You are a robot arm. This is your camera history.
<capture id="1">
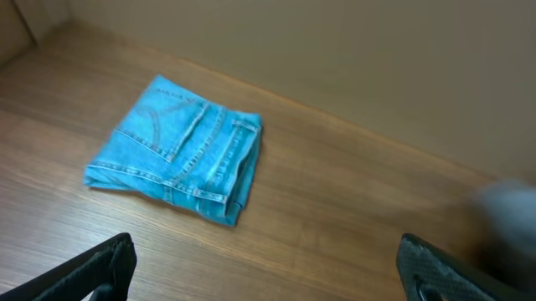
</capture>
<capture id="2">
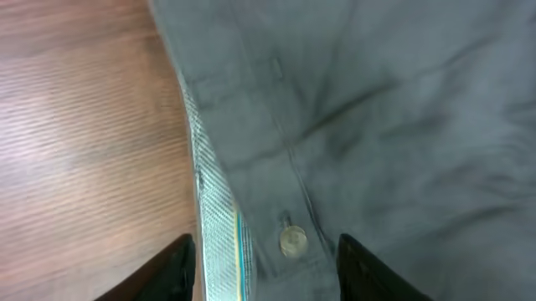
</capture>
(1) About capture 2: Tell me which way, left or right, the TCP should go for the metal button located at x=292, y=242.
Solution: Right, judging by the image.
